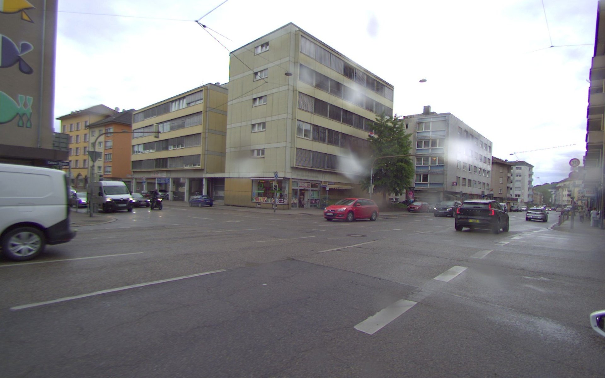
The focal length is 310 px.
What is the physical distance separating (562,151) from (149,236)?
26.4 meters

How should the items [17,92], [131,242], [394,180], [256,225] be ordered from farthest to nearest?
[394,180] > [17,92] > [256,225] > [131,242]

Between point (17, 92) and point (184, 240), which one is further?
point (17, 92)

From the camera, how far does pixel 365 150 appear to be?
40.4 m

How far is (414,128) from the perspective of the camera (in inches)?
2101

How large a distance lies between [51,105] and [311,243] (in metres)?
18.6

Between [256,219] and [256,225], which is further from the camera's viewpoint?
[256,219]

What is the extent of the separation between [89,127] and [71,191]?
279ft

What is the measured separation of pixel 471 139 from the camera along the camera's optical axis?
62.7 metres

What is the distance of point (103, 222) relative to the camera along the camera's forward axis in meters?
6.78

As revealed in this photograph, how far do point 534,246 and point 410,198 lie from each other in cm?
3822

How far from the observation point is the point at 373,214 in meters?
21.3

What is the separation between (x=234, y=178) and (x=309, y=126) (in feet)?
37.2

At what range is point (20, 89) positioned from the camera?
16.8 metres

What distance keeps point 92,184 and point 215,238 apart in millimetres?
3441

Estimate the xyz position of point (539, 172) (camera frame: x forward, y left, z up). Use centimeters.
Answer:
(2273, -1721, 129)

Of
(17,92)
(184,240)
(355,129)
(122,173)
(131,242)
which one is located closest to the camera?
(131,242)

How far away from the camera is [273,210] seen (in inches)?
1175

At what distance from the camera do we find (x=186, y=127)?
46755 mm

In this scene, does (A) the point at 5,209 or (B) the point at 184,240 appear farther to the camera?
(B) the point at 184,240

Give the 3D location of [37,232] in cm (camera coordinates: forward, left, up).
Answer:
(599, 516, -77)

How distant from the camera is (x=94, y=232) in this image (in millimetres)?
6663

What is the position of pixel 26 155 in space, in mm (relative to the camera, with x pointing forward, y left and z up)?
(17009, 15267, 1873)
